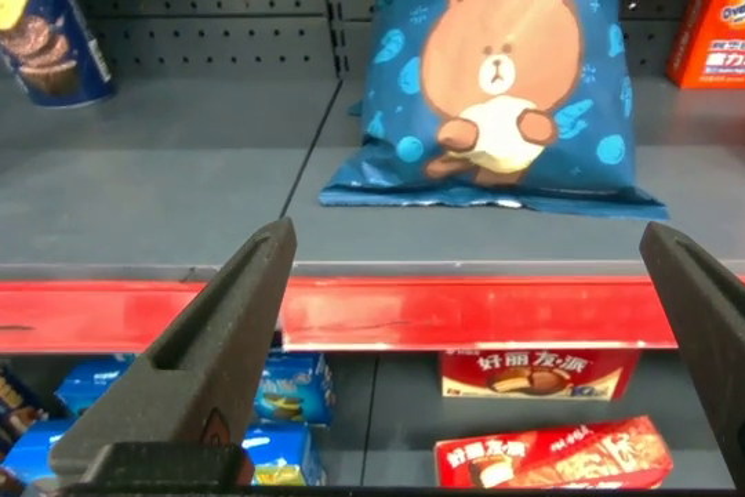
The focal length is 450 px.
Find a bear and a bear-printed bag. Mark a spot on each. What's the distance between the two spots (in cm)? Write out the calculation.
Bear: pixel (501, 60), depth: about 26.2 cm
Bear-printed bag: pixel (498, 98), depth: about 26.1 cm
Offset across the image: about 2.3 cm
Depth offset = 26.2 - 26.1 = 0.1 cm
Straight-line distance = sqrt(offset across the image^2 + depth offset^2) = sqrt(2.3^2 + 0.1^2) = 2.3 cm
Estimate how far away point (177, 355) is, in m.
0.078
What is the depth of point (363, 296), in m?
0.248
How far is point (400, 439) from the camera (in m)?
0.603
